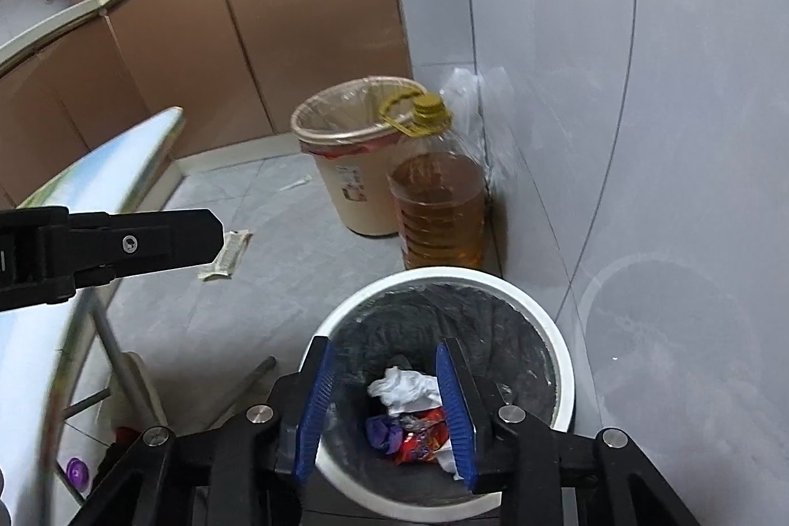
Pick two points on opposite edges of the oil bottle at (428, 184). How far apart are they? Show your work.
Actual span ≈ 14.5 cm
Edge pixels: (391, 190), (483, 176)
Apparent span = √((483 − 391)² + (190 − 176)²) = 93 px
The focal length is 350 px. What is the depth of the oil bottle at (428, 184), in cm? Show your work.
Depth = focal length × actual span ÷ apparent span = 350 × 14.5 ÷ 93 = 54.6 cm
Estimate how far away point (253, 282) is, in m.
0.76
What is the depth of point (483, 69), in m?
0.59
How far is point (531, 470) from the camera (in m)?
0.06
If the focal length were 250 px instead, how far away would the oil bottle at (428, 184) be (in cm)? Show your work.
Depth = focal length × actual span ÷ apparent span = 250 × 14.5 ÷ 93 = 39.0 cm
